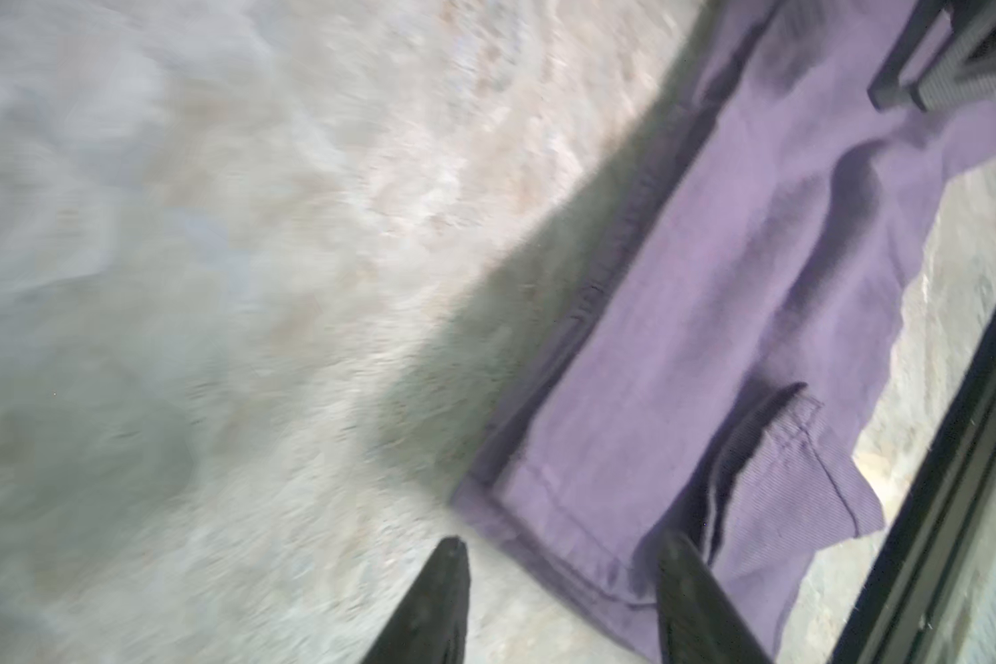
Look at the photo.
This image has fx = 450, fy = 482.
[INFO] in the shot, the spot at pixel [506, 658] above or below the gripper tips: below
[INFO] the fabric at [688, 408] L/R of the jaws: right
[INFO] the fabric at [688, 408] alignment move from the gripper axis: right: 62 millimetres, down: 62 millimetres
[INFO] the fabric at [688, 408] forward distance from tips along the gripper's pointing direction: 113 millimetres
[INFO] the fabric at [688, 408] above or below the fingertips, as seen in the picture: above
